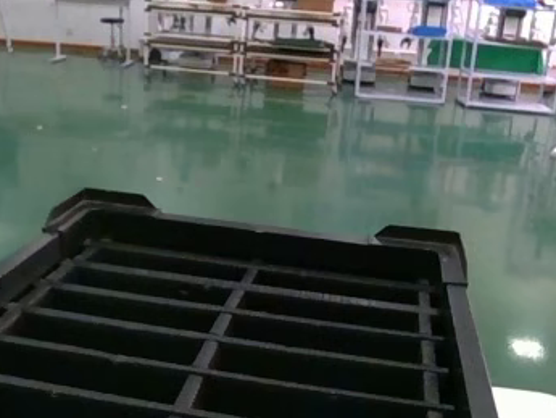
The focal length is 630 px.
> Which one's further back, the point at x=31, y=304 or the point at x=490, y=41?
the point at x=490, y=41
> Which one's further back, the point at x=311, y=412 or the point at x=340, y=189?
the point at x=340, y=189
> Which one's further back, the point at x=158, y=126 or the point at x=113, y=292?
the point at x=158, y=126
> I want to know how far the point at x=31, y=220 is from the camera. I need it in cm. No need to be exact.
276 centimetres
